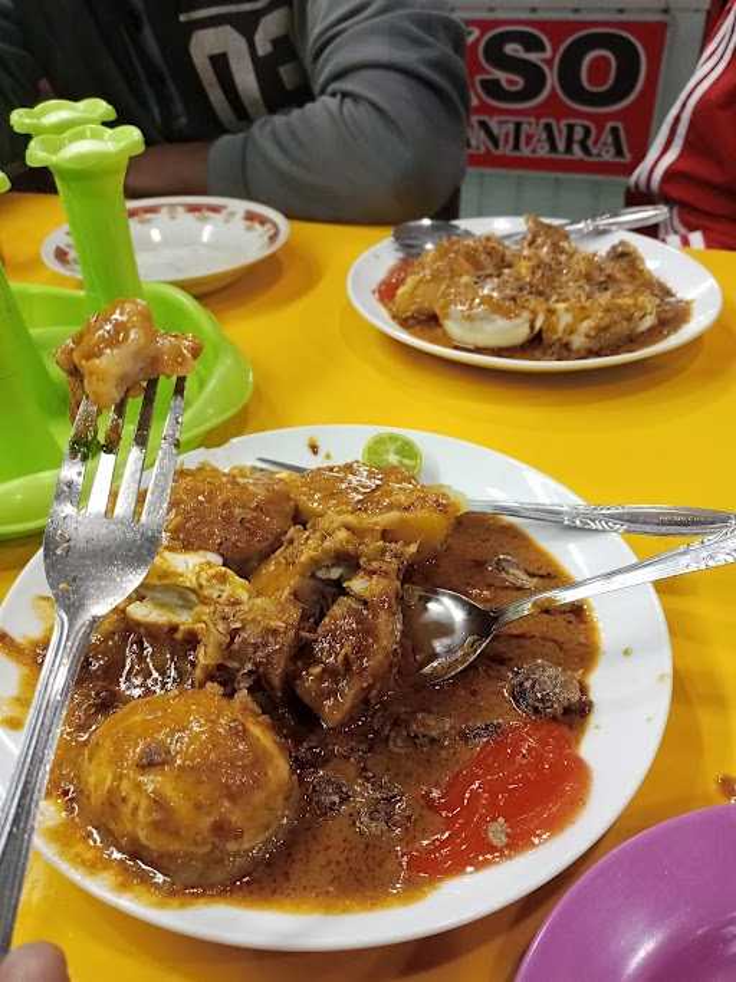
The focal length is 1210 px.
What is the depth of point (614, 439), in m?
0.650
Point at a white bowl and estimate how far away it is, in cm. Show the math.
Position in the image: (187, 239)
Endpoints: (40, 253), (288, 233)
Apparent span = sqrt((288 - 40)**2 + (253 - 233)**2) = 249 px
Actual span ~ 17.4 cm
Distance = focal length * actual span / apparent span = 1210 * 17.4 / 249 = 84.6 cm
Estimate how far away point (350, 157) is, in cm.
91.7
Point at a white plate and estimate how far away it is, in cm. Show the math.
Position in the image: (650, 249)
Endpoints: (351, 301), (722, 298)
Apparent span = sqrt((722 - 351)**2 + (301 - 298)**2) = 371 px
Actual span ~ 23.2 cm
Distance = focal length * actual span / apparent span = 1210 * 23.2 / 371 = 75.7 cm
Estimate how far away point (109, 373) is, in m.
0.539
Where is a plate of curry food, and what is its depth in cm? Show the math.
Position in the image: (538, 296)
Endpoints: (348, 291), (722, 299)
Apparent span = sqrt((722 - 348)**2 + (299 - 291)**2) = 374 px
Actual span ~ 22.5 cm
Distance = focal length * actual span / apparent span = 1210 * 22.5 / 374 = 72.8 cm
